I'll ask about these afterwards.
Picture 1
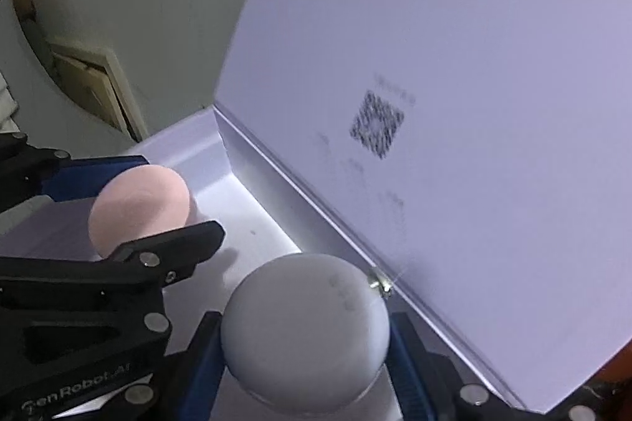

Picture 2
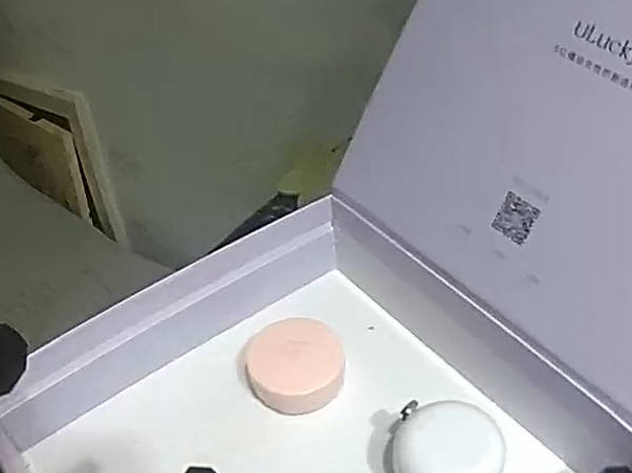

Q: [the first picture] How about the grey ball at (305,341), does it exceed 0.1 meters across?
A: No
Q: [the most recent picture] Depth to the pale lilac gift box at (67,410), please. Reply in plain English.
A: The camera is 0.304 meters from the pale lilac gift box at (67,410).
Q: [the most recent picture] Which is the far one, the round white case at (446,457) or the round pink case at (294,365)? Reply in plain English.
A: It's the round pink case.
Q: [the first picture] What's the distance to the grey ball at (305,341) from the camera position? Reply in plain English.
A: Its depth is about 0.098 meters.
